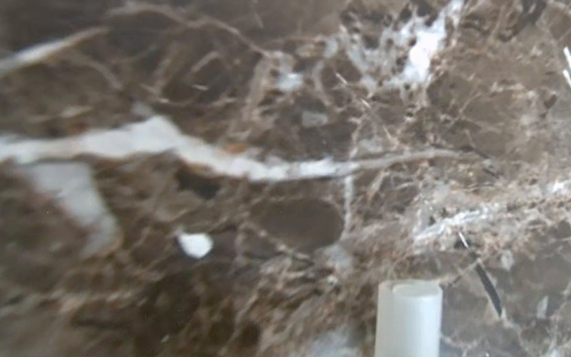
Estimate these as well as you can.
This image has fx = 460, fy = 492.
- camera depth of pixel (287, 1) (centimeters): 10
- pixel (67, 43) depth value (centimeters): 9
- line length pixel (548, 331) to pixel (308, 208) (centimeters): 9
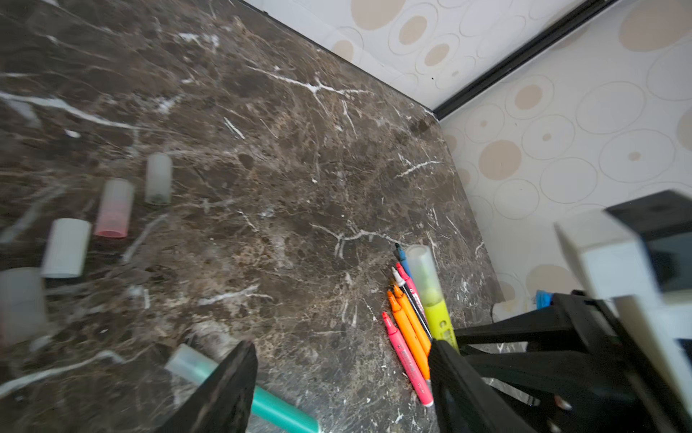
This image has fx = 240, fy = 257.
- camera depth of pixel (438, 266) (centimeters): 45
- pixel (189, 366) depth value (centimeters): 16
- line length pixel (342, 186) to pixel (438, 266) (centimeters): 25
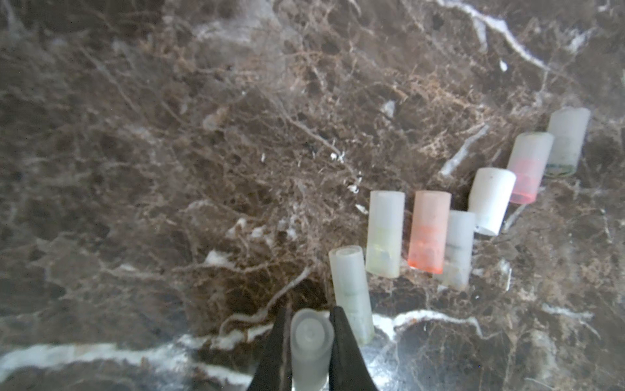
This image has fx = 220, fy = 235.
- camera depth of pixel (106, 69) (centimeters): 8
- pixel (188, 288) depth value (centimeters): 9
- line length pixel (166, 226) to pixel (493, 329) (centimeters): 18
